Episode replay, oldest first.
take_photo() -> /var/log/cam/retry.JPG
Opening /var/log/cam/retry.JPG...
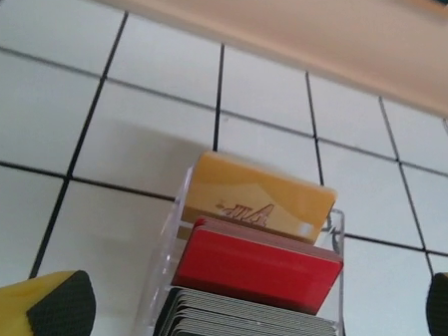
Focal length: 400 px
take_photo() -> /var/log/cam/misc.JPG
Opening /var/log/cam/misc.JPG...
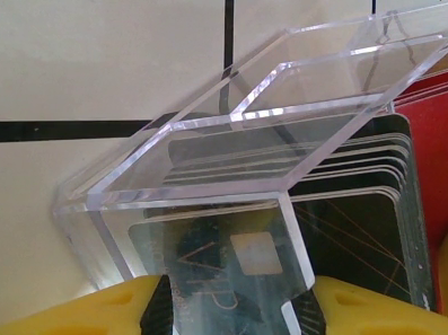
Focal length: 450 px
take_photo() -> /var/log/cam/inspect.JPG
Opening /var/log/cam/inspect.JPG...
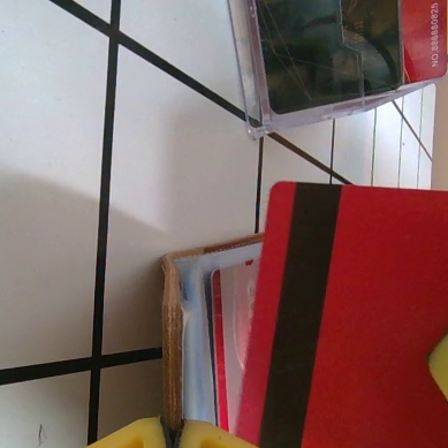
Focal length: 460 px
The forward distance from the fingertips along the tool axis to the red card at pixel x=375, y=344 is 2 cm.
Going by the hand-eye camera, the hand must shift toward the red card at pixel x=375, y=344 up.
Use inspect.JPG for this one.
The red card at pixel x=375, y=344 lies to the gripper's right.
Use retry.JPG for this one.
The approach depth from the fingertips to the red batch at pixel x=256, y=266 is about 9 cm.
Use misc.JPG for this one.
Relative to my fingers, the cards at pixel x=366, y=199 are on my right.
